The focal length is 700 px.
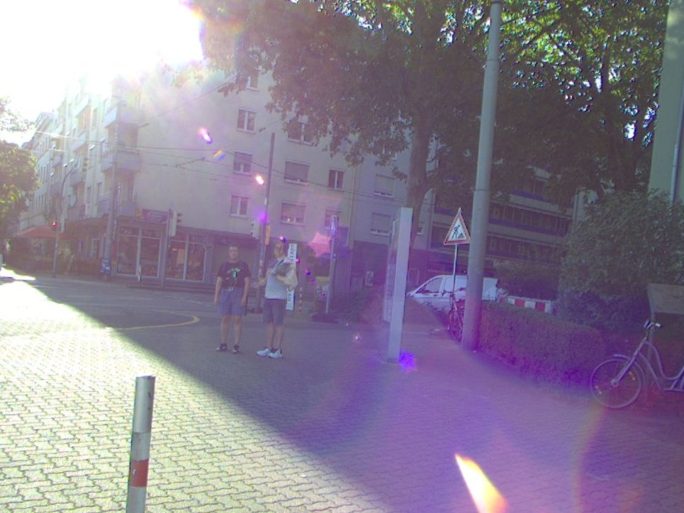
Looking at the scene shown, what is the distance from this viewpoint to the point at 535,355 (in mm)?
9833

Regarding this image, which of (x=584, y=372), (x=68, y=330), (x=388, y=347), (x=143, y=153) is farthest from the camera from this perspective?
(x=143, y=153)

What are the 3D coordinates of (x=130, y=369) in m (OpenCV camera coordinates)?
(-2.58, 1.32, 8.39)

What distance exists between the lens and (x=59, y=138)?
66947 millimetres

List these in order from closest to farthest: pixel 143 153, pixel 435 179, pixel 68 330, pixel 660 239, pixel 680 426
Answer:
pixel 680 426
pixel 660 239
pixel 68 330
pixel 435 179
pixel 143 153

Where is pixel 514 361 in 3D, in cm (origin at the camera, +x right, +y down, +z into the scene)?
(285, 168, 1151)

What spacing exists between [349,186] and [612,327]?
137 ft

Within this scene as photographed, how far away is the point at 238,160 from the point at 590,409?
40.1m

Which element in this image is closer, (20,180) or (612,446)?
(612,446)

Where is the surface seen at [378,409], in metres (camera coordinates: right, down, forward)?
(0.39, 1.57, 7.34)

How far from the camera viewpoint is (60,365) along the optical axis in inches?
330

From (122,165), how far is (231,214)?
858cm

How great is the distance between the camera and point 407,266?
11016 millimetres

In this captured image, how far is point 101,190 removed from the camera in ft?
151

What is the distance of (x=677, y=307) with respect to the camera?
352 inches

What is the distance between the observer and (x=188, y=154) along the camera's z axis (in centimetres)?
4488

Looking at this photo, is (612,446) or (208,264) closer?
(612,446)

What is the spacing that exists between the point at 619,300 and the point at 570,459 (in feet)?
12.6

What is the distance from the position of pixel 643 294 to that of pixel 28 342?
343 inches

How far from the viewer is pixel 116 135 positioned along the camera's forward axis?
4021 centimetres

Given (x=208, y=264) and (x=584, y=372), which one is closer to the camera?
(x=584, y=372)

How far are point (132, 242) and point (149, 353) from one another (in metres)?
38.7

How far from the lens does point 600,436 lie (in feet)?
23.0
